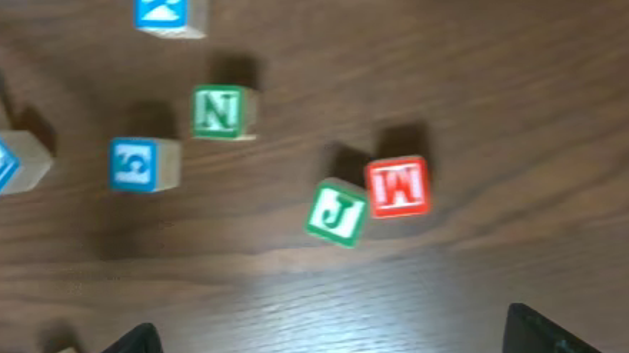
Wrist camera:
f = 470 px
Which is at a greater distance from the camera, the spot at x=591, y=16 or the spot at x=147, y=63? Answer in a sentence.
In terms of distance to the camera, between the spot at x=591, y=16 and the spot at x=147, y=63 the larger belongs to the spot at x=147, y=63.
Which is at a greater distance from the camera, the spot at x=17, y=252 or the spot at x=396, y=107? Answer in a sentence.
In terms of distance to the camera, between the spot at x=17, y=252 and the spot at x=396, y=107 the larger belongs to the spot at x=17, y=252.
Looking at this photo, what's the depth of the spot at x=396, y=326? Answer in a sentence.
Relative to the camera, the spot at x=396, y=326 sits at a depth of 0.287 m.
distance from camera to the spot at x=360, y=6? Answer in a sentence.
Looking through the camera, the spot at x=360, y=6 is about 0.275 m away.
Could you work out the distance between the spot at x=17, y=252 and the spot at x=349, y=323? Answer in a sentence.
The distance of the spot at x=17, y=252 from the spot at x=349, y=323 is about 0.243 m.
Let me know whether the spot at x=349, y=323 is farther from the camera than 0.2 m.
yep
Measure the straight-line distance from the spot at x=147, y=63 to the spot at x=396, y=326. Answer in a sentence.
The actual distance between the spot at x=147, y=63 and the spot at x=396, y=326 is close to 0.231 m.
